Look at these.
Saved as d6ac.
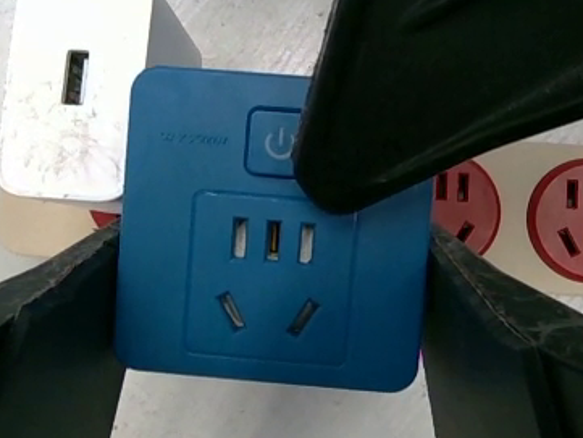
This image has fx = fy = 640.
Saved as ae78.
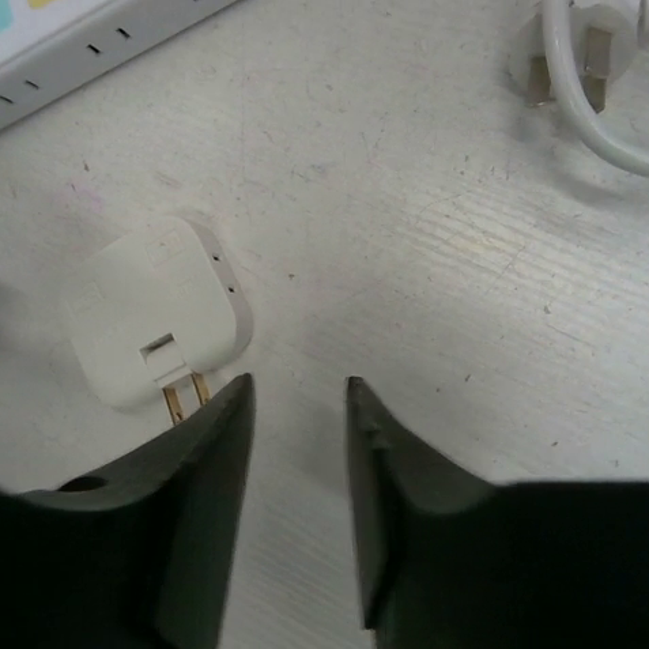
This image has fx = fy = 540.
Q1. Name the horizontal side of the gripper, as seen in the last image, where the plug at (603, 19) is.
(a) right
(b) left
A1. (a)

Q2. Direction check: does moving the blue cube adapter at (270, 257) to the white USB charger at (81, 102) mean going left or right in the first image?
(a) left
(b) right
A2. (a)

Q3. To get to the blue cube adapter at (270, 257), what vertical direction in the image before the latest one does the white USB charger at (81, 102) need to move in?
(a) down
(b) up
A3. (a)

